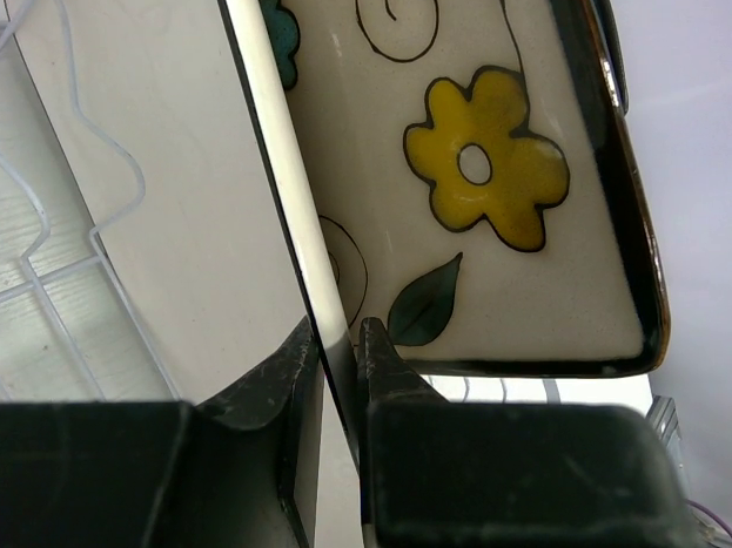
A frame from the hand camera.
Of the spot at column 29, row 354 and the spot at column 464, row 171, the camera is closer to the spot at column 464, row 171.
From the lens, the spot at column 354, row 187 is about 15 cm away.
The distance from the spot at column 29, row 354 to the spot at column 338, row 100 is 19 cm.
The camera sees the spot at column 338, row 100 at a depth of 14 cm.
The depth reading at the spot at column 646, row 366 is 11 cm.
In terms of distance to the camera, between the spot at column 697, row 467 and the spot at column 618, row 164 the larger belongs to the spot at column 697, row 467.
